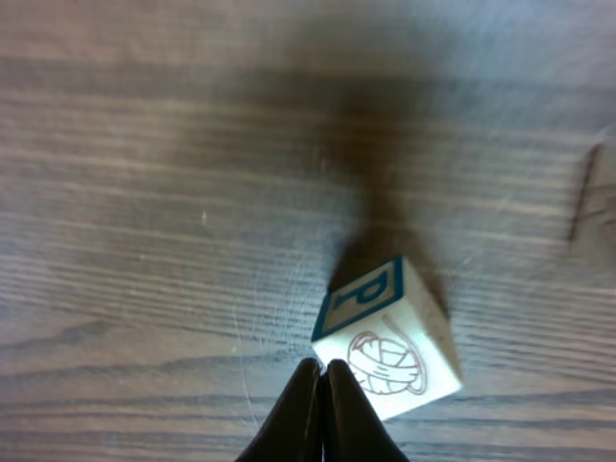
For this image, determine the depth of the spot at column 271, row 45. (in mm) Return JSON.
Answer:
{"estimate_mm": 116}
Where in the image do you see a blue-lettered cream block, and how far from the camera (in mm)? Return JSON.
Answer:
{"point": [383, 336], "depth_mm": 106}
